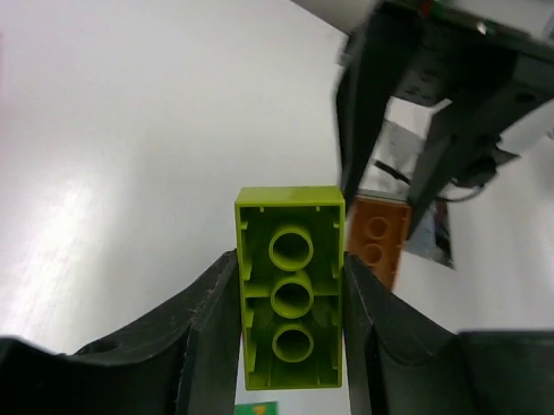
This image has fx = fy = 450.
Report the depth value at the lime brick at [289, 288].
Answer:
About 147 mm from the camera.
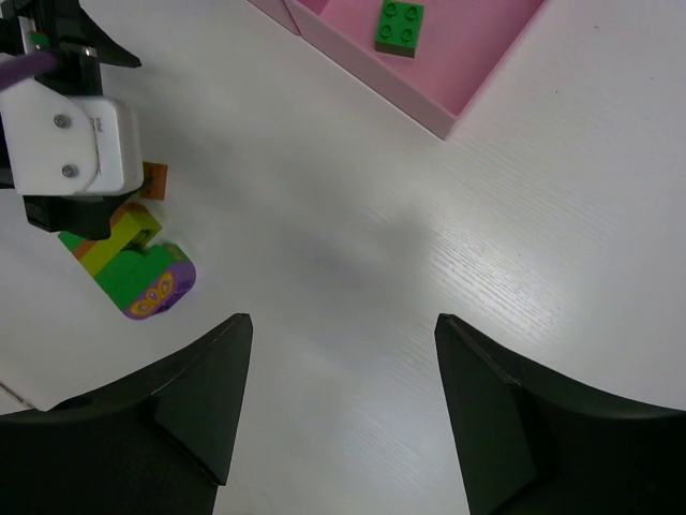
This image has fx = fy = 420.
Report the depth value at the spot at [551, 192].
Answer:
About 332 mm from the camera.
